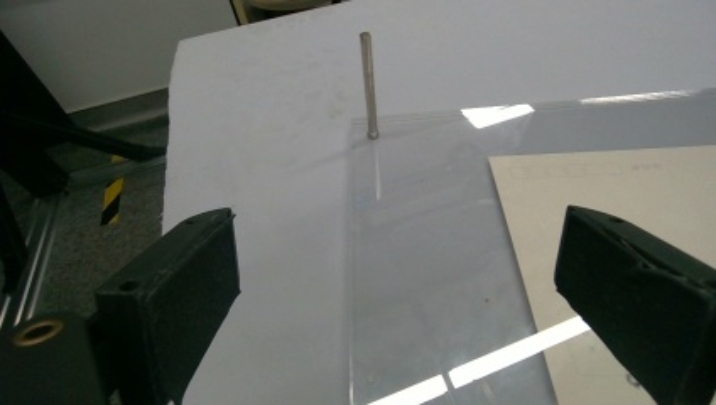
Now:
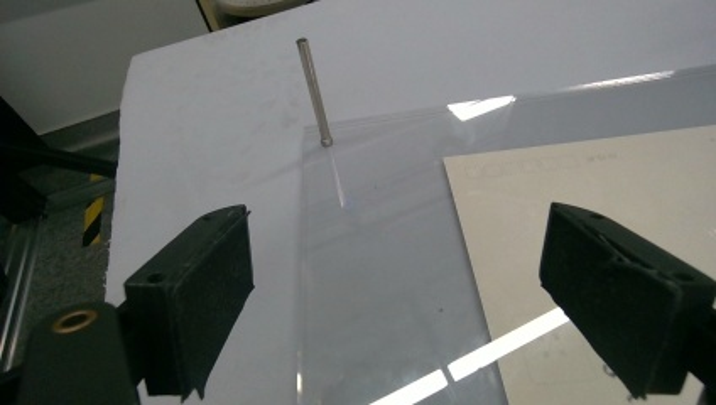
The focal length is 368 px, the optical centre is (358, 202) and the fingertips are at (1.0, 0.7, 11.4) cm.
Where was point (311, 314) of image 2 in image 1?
[360, 297]
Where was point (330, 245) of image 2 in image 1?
[377, 233]
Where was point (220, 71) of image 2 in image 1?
[265, 61]
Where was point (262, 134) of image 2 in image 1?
[309, 123]
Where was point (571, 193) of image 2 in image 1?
[616, 199]
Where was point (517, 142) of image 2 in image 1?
[560, 147]
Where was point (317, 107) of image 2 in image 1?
[369, 100]
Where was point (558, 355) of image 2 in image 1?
[603, 350]
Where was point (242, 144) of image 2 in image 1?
[289, 132]
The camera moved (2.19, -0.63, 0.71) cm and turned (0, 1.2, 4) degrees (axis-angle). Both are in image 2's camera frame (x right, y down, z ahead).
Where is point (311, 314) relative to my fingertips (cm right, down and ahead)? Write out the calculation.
In image 1: (360, 297)
Lens distortion: small
With the camera's turn undone = (360, 297) rotated by (0, -1.2, -4) degrees = (359, 297)
Parallax in x = 359 − 311 = 48 px
Pixels from centre = 359 − 358 = 1 px
Depth = (focal length × move right − pixels from centre × move ahead) ÷ parallax = (368 × 2.19 − 1 × 0.71) ÷ 48 = (805.92 − 0.71) ÷ 48 = 805.21 ÷ 48 = 16.8 cm
Right of the camera = (x − centre x) × depth ÷ focal length = (311 − 358) × 16.8 ÷ 368 = -2.1 cm
Down from the camera = (y − centre y) × depth ÷ focal length = (314 − 202) × 16.8 ÷ 368 = 5.1 cm
From the fingertips = (right, down, depth) − fingertips = (-2.1, 5.1, 16.8) − (1.0, 0.7, 11.4) = (-3.1, 4.4, 5.4) cm
Is that point where the fingertips would close? no
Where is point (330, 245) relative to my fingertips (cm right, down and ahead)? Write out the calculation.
In image 1: (377, 233)
Lens distortion: small
With the camera's turn undone = (377, 233) rotated by (0, -1.2, -4) degrees = (371, 232)
Parallax in x = 371 − 330 = 41 px
Pixels from centre = 371 − 358 = 13 px
Depth = (focal length × move right − pixels from centre × move ahead) ÷ parallax = (368 × 2.19 − 13 × 0.71) ÷ 41 = (805.92 − 9.23) ÷ 41 = 796.69 ÷ 41 = 19.4 cm
Right of the camera = (x − centre x) × depth ÷ focal length = (330 − 358) × 19.4 ÷ 368 = -1.5 cm
Down from the camera = (y − centre y) × depth ÷ focal length = (245 − 202) × 19.4 ÷ 368 = 2.3 cm
From the fingertips = (right, down, depth) − fingertips = (-1.5, 2.3, 19.4) − (1.0, 0.7, 11.4) = (-2.5, 1.6, 8.0) cm
Is that point where the fingertips would close? no
